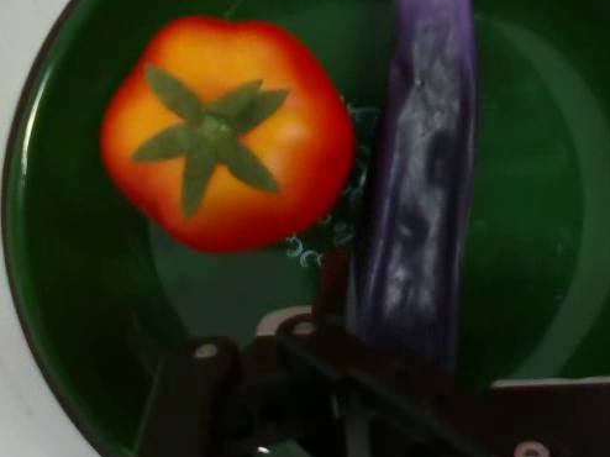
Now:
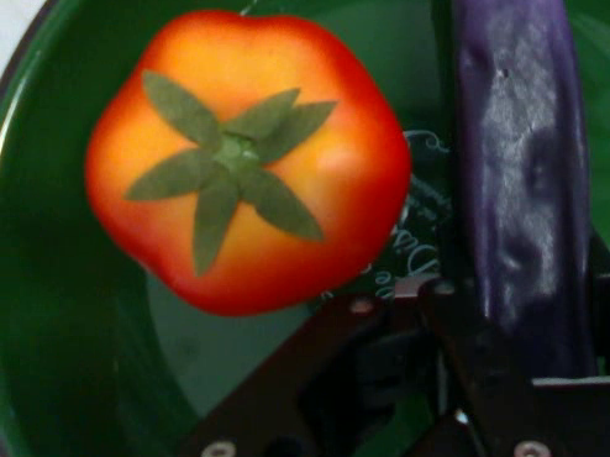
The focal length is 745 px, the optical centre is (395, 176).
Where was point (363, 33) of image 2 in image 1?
[326, 33]
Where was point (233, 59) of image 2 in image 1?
[214, 56]
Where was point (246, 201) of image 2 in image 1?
[221, 163]
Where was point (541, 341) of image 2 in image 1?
[447, 275]
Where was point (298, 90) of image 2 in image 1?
[261, 80]
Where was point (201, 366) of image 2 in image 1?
[190, 300]
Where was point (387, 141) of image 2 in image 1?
[332, 120]
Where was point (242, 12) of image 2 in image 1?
[227, 15]
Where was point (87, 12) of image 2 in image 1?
[101, 14]
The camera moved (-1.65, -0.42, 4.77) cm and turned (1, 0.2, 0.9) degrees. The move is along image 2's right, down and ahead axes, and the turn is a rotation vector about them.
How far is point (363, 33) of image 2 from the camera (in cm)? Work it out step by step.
In image 1: (326, 33)
Lens distortion: small
With the camera's turn undone = (326, 33) rotated by (-1, -0.2, -0.9) degrees = (321, 48)
Shift in x = 321 − 363 = -42 px
Pixels from centre = 321 − 395 = -74 px
Depth = (focal length × move right − pixels from centre × move ahead) / shift = (745 × (-1.65) − (-74) × 4.77) / (-42) = (-1229.25 − (-352.98)) / (-42) = -876.27 / (-42) = 20.9 cm
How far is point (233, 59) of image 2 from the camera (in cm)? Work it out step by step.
In image 1: (214, 56)
Lens distortion: small
With the camera's turn undone = (214, 56) rotated by (-1, -0.2, -0.9) degrees = (210, 72)
Shift in x = 210 − 233 = -23 px
Pixels from centre = 210 − 395 = -185 px
Depth = (focal length × move right − pixels from centre × move ahead) / shift = (745 × (-1.65) − (-185) × 4.77) / (-23) = (-1229.25 − (-882.45)) / (-23) = -346.8 / (-23) = 15.1 cm
